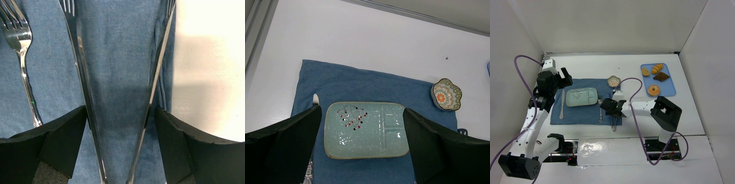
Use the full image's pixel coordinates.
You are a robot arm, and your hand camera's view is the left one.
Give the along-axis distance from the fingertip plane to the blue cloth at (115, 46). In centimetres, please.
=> Around 3.4 centimetres.
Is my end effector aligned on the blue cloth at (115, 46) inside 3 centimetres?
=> No.
